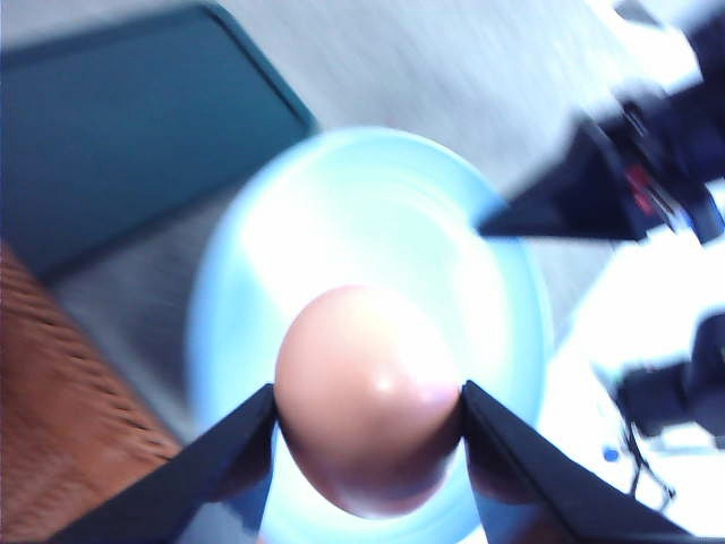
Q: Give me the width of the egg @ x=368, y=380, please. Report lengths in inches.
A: Looks like 1.6 in.
